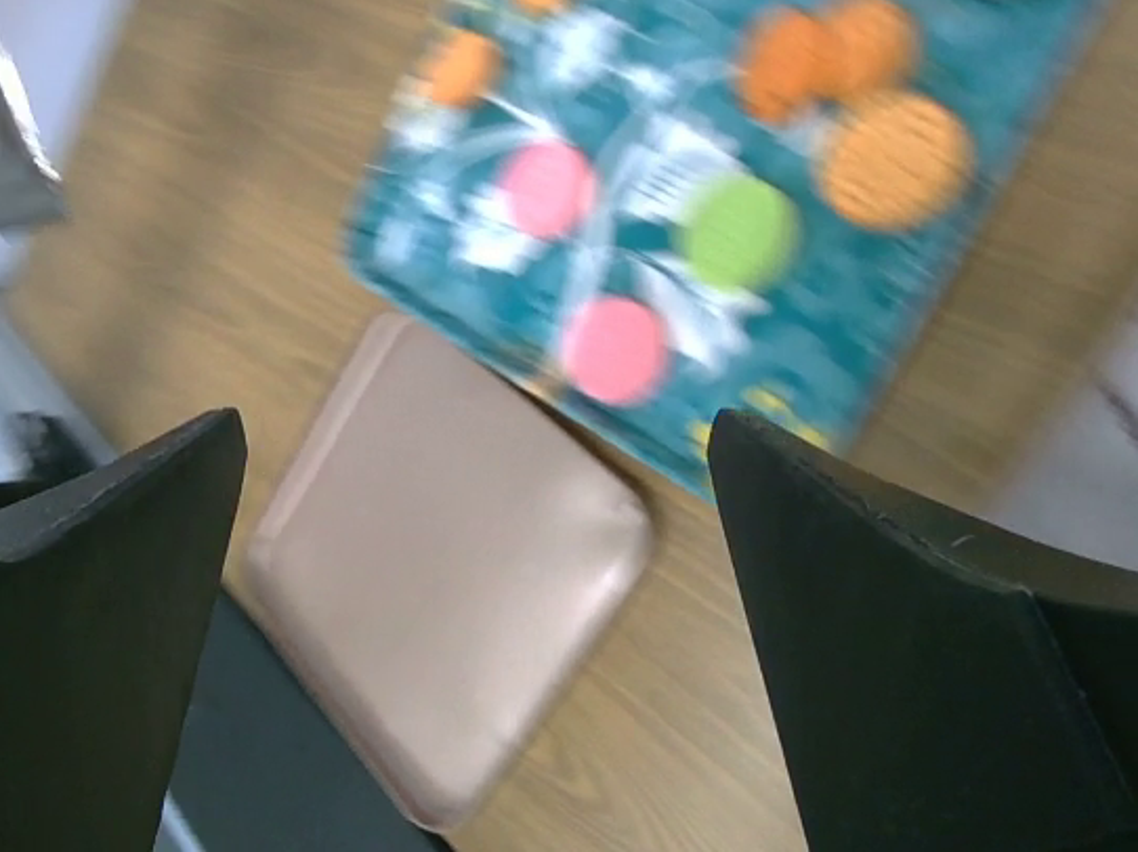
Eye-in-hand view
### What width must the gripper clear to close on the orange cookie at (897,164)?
Around 1.8 in

